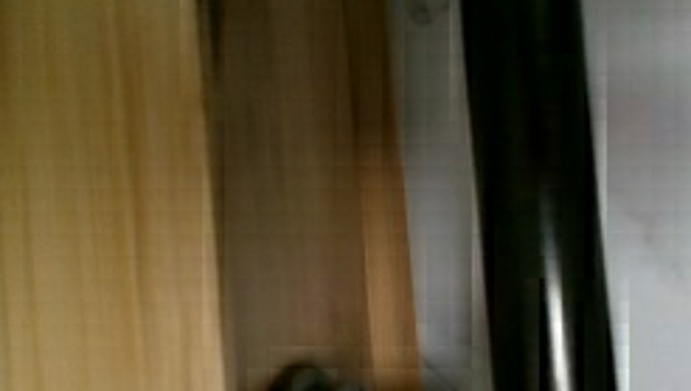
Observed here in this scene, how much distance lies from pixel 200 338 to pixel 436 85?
14.1 cm

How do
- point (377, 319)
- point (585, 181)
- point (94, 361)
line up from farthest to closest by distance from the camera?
1. point (377, 319)
2. point (585, 181)
3. point (94, 361)

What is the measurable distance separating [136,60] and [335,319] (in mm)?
83

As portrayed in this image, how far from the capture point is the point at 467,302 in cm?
23.4

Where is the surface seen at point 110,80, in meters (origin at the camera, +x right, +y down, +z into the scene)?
(-0.030, -0.015, 0.119)

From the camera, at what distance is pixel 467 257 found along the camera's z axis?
9.23 inches

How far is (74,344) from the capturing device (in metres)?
0.12

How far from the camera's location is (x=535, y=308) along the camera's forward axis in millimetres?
142

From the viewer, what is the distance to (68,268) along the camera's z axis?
11.9 cm

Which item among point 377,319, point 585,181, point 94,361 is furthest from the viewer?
point 377,319

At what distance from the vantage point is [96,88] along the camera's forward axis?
0.12 m

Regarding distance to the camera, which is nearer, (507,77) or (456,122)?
(507,77)

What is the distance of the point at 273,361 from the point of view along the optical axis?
0.485 ft

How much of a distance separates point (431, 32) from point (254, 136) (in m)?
0.11

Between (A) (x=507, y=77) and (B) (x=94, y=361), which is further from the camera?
(A) (x=507, y=77)

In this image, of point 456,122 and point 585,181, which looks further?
point 456,122

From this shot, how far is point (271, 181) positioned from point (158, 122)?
0.04m

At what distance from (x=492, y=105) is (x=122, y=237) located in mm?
65

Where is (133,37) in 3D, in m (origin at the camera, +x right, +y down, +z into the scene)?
(-0.028, -0.021, 0.119)

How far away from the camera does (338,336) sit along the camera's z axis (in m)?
0.19

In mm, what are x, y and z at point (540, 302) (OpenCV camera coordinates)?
(33, 18, 142)

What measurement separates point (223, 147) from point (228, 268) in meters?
0.02

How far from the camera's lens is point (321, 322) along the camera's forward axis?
0.576 feet
